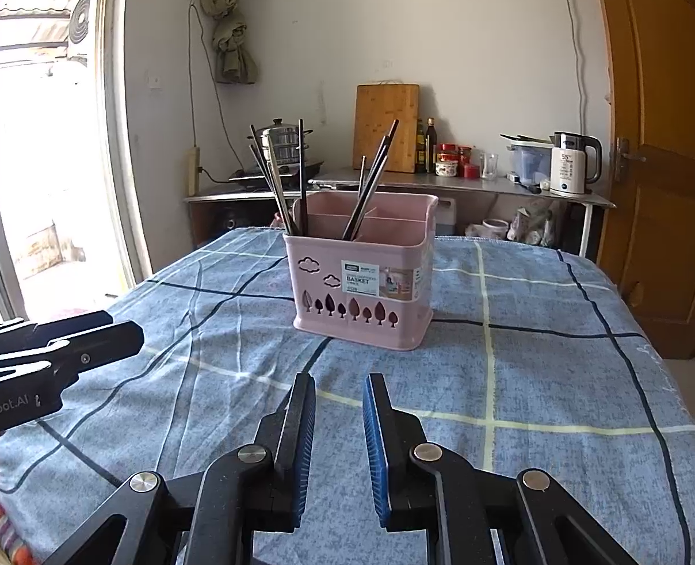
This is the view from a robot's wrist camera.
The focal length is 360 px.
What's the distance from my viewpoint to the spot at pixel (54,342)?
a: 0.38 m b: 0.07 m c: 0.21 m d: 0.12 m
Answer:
d
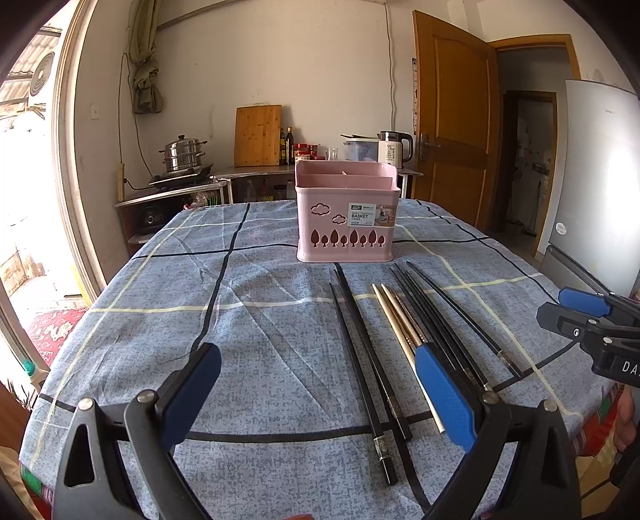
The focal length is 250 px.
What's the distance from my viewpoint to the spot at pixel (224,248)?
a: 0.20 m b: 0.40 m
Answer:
b
